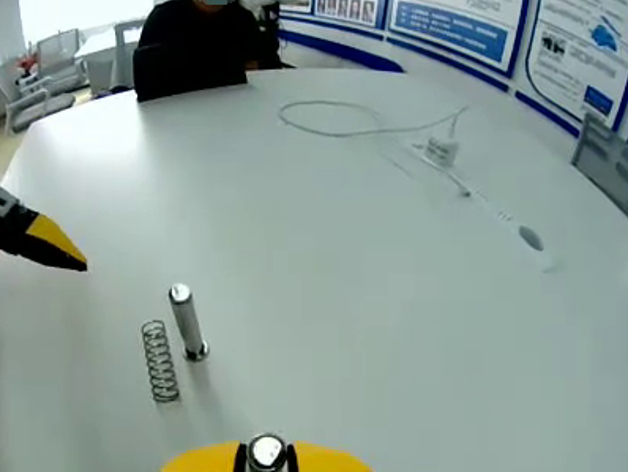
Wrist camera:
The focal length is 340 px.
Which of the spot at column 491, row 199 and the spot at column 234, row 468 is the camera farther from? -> spot at column 491, row 199
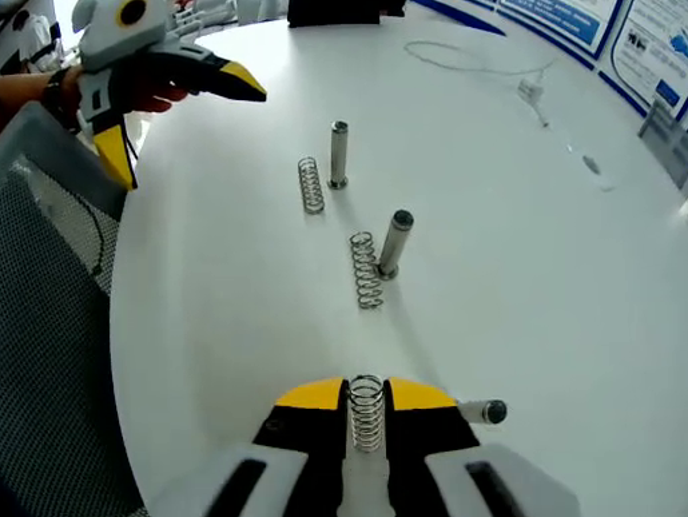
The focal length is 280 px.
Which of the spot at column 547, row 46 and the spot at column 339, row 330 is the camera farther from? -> spot at column 547, row 46
